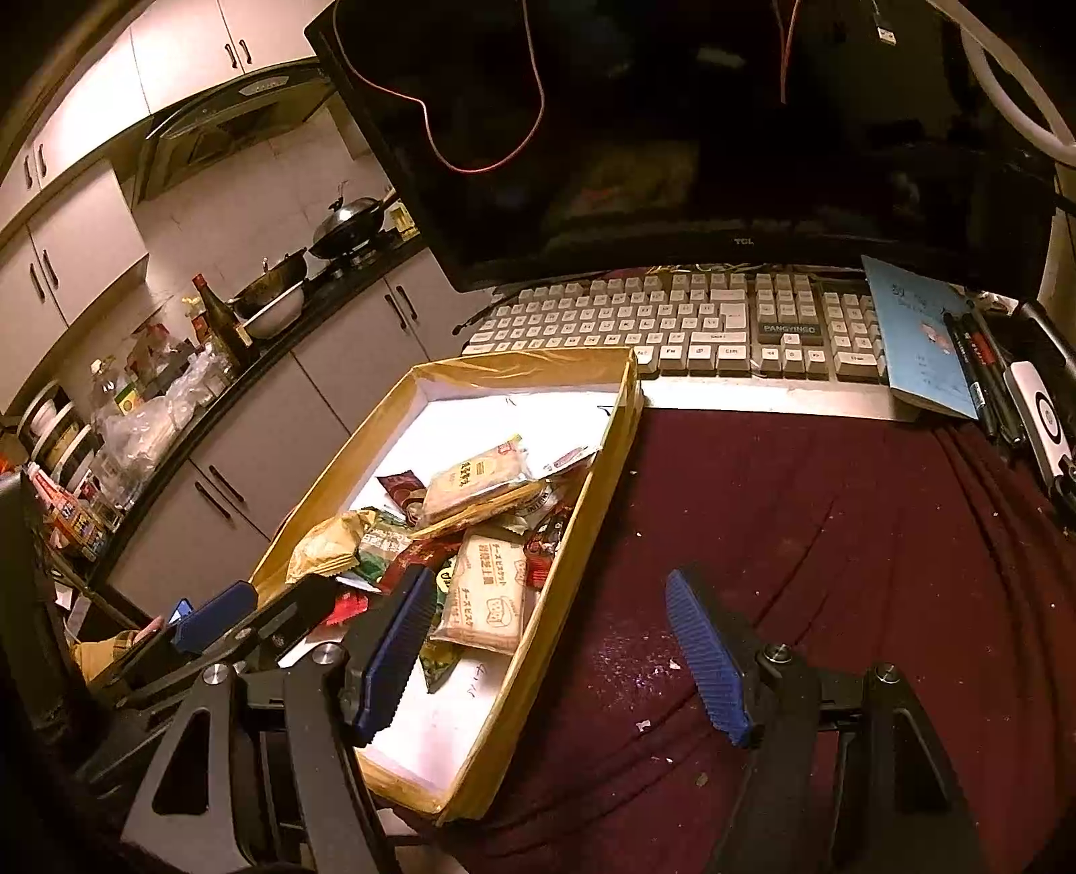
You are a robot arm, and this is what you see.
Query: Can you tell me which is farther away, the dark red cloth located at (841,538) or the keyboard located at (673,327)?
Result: The keyboard lies farther out.
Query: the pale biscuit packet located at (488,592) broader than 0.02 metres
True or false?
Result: True
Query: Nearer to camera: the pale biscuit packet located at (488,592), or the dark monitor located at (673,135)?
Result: The pale biscuit packet.
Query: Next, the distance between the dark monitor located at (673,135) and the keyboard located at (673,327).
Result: My estimate is 0.178 metres.
